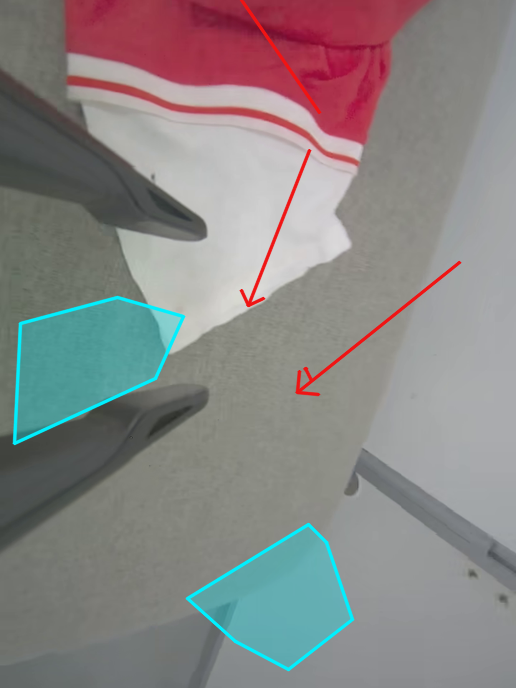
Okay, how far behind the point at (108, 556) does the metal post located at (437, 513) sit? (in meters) 0.231 m.
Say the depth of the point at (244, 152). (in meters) 0.176 m.
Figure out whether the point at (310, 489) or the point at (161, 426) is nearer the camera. The point at (161, 426).
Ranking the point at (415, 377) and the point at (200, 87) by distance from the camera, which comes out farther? The point at (415, 377).
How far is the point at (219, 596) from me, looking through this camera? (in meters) 0.318 m.
